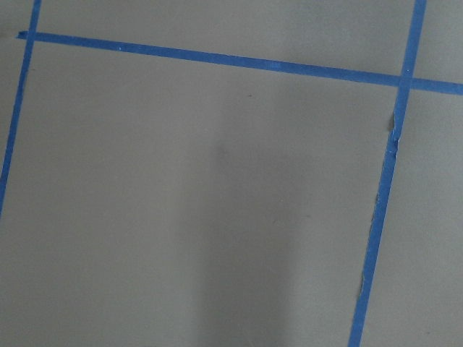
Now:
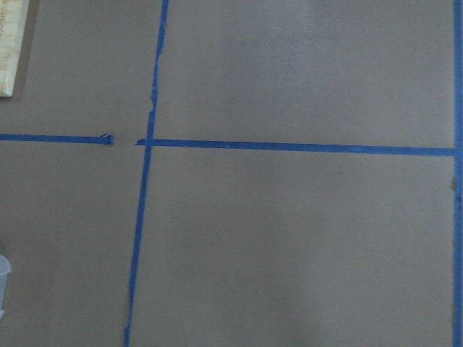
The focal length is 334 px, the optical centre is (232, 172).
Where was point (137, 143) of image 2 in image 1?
[17, 36]
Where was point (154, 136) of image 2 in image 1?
[37, 29]
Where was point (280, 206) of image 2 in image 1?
[172, 129]
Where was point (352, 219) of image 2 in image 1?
[255, 154]
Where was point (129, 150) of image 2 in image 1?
[8, 43]
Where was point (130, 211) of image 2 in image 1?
[3, 118]
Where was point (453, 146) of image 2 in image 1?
[399, 73]
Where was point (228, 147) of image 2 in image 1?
[120, 49]
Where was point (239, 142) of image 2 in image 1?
[134, 44]
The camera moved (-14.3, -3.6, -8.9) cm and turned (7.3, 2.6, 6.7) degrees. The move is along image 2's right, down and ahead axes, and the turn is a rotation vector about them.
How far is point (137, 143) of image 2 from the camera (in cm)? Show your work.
In image 1: (17, 36)
Lens distortion: small
Without the rotation = (17, 36) rotated by (-7.3, -2.6, -6.7) degrees = (-8, 106)
Parallax in x = -8 - 137 = -145 px
Pixels from centre = -8 - 232 = -240 px
Depth = (focal length * move right - pixels from centre * move ahead) / parallax = (334 * (-14.3) - (-240) * (-8.9)) / (-145) = (-4776.2 - 2136) / (-145) = -6912.2 / (-145) = 47.7 cm
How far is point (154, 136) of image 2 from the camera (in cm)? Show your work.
In image 1: (37, 29)
Lens distortion: small
Without the rotation = (37, 29) rotated by (-7.3, -2.6, -6.7) degrees = (12, 97)
Parallax in x = 12 - 154 = -142 px
Pixels from centre = 12 - 232 = -220 px
Depth = (focal length * move right - pixels from centre * move ahead) / parallax = (334 * (-14.3) - (-220) * (-8.9)) / (-142) = (-4776.2 - 1958) / (-142) = -6734.2 / (-142) = 47.4 cm
